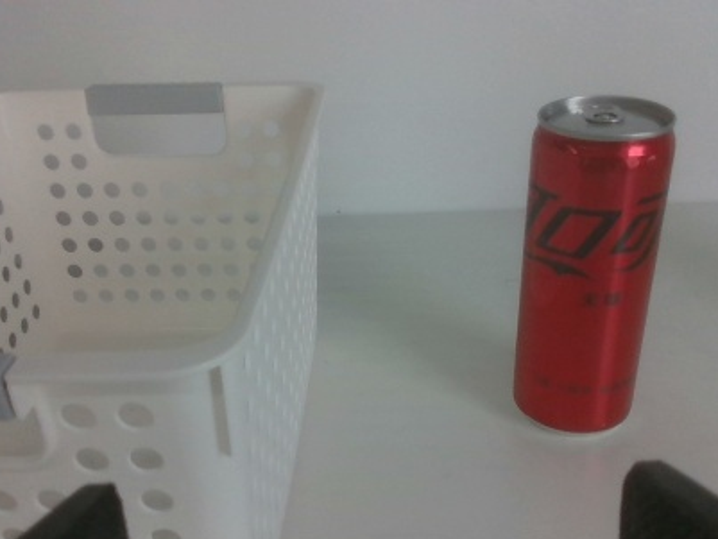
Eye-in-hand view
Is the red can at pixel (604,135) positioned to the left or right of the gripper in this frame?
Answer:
right
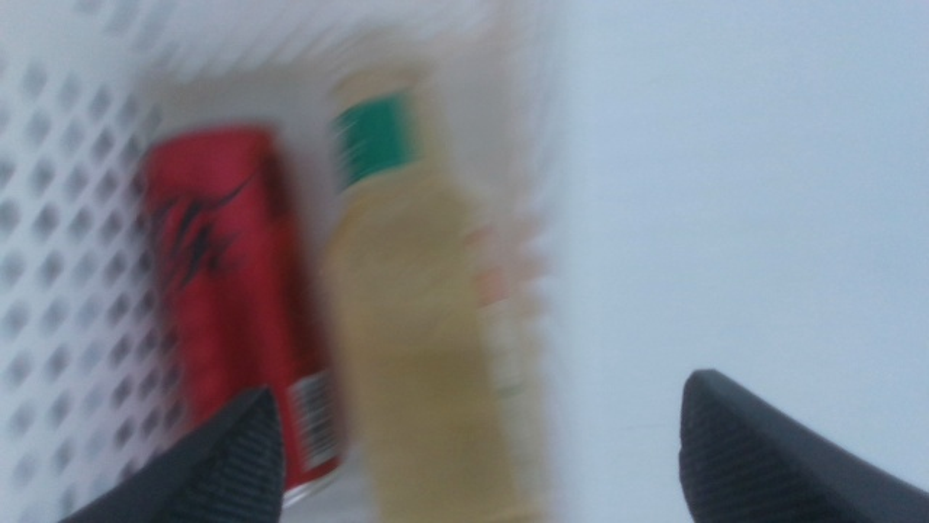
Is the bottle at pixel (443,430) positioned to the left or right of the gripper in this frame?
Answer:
left
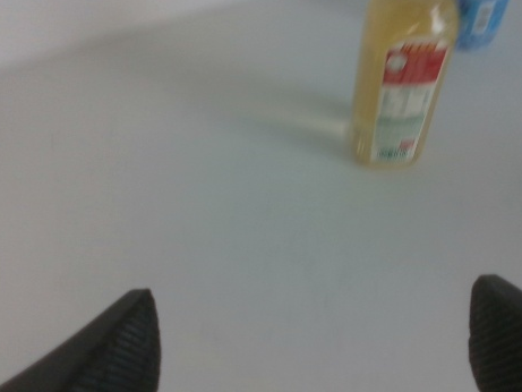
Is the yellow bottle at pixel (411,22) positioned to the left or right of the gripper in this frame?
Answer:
right
